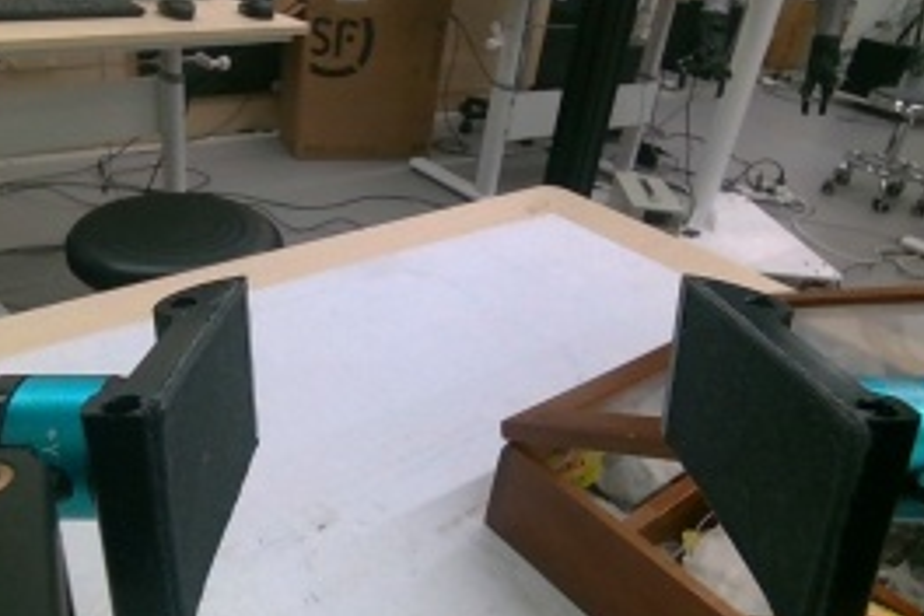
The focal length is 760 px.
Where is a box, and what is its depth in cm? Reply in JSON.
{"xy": [362, 71], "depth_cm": 258.9}
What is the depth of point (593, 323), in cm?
55.8
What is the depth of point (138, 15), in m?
1.46
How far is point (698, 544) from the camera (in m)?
0.32
